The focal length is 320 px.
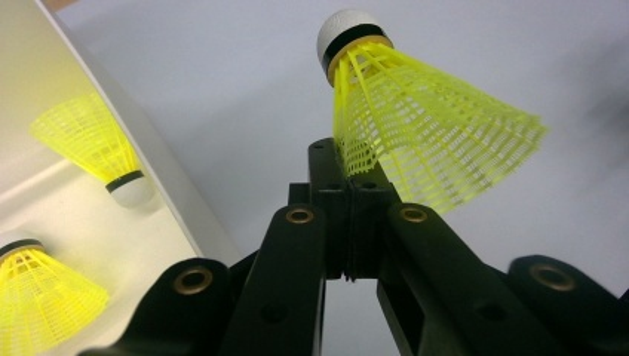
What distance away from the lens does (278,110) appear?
11.36 inches

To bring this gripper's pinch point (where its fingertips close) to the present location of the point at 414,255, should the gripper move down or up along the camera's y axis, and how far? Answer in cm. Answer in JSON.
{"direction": "down", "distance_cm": 2.0}

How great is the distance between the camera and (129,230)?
0.25 meters

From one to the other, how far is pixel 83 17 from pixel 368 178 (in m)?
0.33

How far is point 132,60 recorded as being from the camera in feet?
0.94

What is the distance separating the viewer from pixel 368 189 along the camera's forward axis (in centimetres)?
8.6

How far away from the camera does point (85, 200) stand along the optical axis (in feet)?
0.82

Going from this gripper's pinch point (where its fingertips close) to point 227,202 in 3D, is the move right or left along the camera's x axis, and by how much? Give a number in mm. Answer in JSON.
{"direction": "left", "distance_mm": 76}

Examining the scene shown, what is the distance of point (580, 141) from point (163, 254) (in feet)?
1.29

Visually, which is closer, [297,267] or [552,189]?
[297,267]

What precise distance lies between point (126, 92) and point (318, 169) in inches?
9.98

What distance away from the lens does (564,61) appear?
334 millimetres

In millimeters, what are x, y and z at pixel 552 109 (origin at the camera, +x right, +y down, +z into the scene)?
(237, -69, 318)

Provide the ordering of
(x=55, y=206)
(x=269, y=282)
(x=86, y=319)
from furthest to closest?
(x=55, y=206), (x=86, y=319), (x=269, y=282)

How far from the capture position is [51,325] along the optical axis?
21.7cm

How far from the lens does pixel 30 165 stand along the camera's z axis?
0.829 ft

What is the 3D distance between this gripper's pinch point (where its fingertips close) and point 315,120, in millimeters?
188

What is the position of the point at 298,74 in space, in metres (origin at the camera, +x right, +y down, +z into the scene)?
(-0.015, -0.096, 0.299)

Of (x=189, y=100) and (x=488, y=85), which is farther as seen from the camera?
(x=488, y=85)

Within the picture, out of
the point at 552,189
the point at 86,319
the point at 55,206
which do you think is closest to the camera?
the point at 86,319

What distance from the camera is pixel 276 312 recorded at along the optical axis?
5.4cm

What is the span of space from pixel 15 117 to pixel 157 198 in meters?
0.13

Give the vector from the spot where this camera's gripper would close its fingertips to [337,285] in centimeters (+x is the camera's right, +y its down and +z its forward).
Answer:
(1.4, 9.1, 15.2)

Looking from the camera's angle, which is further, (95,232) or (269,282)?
(95,232)

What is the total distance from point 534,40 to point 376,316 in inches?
12.77

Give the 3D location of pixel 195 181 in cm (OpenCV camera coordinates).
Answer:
(-9.9, 0.3, 26.6)

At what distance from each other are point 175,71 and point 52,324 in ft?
0.70
